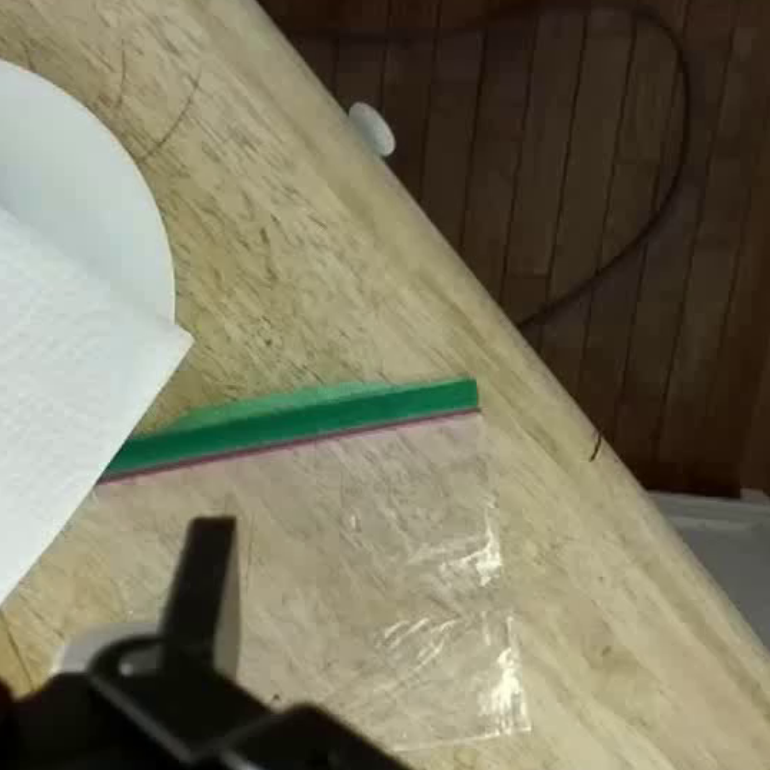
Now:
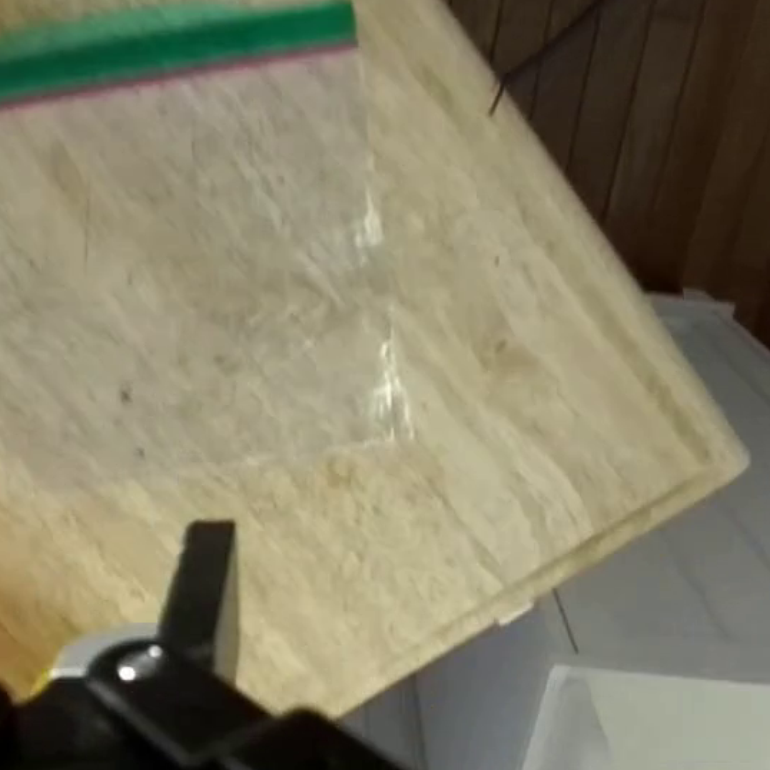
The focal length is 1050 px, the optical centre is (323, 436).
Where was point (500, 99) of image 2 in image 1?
[599, 446]
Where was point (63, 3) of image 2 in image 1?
[238, 387]
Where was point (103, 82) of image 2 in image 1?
[268, 445]
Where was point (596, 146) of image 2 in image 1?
[649, 359]
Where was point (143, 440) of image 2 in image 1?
hidden
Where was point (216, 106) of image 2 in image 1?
[361, 461]
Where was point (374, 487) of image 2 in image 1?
out of view
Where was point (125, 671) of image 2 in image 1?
on the gripper
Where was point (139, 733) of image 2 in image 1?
on the gripper
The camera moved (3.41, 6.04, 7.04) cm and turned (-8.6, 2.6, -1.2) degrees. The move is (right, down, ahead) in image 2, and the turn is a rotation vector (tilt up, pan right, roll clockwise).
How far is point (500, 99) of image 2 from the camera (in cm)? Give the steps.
Same point in image 1: (599, 446)
Lens distortion: small
Without the rotation = (599, 446) rotated by (8.6, -2.6, 1.2) degrees = (552, 293)
Shift in y = 293 − 99 = 194 px
Pixels from centre = 293 − 436 = -143 px
Depth = (focal length × move down − pixels from centre × move ahead) ÷ shift = (1050 × 6.04 − (-143) × 7.04) ÷ 194 = (6342 − (-1006.72)) ÷ 194 = 7348.72 ÷ 194 = 37.9 cm
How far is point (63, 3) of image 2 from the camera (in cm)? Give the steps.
Same point in image 1: (238, 387)
Lens distortion: small
Without the rotation = (238, 387) rotated by (8.6, -2.6, 1.2) degrees = (190, 224)
Shift in y = 224 − 3 = 221 px
Pixels from centre = 224 − 436 = -212 px
Depth = (focal length × move down − pixels from centre × move ahead) ÷ shift = (1050 × 6.04 − (-212) × 7.04) ÷ 221 = (6342 − (-1492.48)) ÷ 221 = 7834.48 ÷ 221 = 35.5 cm
